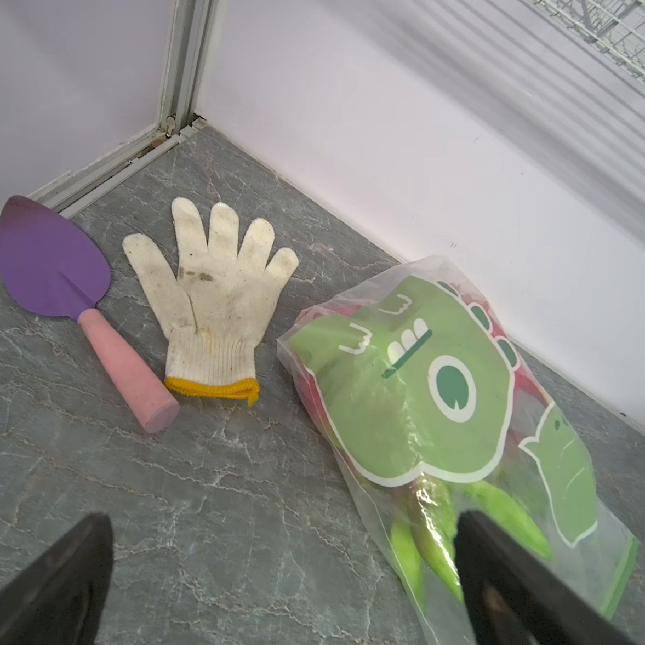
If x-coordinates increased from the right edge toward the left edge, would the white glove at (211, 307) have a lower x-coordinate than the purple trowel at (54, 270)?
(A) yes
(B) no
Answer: A
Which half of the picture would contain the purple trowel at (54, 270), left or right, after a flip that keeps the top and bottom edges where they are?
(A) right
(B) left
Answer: A
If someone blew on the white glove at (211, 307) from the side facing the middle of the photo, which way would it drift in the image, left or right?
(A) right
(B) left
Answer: B
